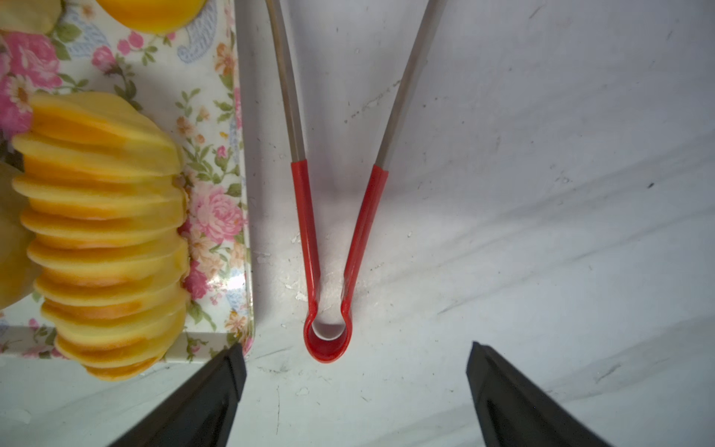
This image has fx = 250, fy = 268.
What distance separates the floral tray at (175, 73) from the camera? Use mm.
The depth is 137 millimetres.
Before grasping the floral tray at (175, 73), should you move the gripper right?
no
Is it an upward or downward move in the gripper's image to point at the floral tray at (175, 73)?
Should be up.
